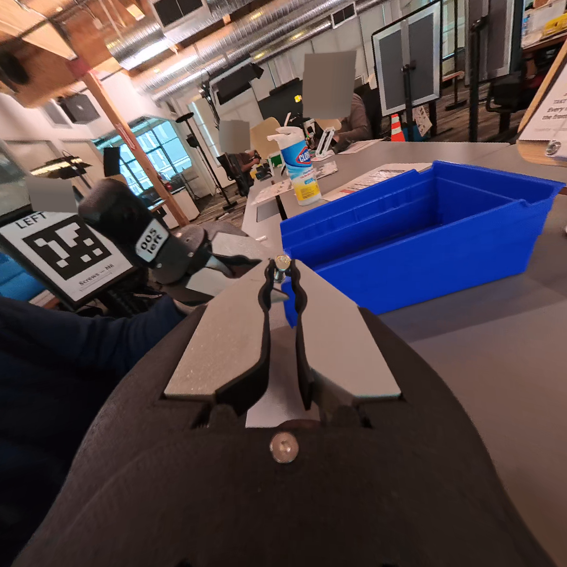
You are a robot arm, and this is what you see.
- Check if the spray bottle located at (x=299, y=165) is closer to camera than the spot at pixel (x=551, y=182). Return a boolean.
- False
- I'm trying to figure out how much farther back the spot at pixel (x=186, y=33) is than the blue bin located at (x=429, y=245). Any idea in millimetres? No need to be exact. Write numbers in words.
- Three thousand one hundred sixty-five millimetres.
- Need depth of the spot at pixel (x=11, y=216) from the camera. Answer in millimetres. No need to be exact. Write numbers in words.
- Six hundred fifty-five millimetres.
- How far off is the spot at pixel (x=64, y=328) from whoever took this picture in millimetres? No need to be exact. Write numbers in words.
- Three hundred sixty-eight millimetres.
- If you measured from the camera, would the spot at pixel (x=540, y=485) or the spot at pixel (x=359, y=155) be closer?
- The spot at pixel (x=540, y=485).
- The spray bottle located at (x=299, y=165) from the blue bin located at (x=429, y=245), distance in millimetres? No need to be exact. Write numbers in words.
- Six hundred thirteen millimetres.
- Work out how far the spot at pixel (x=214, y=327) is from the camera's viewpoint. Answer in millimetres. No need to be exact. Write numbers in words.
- Eighty-five millimetres.
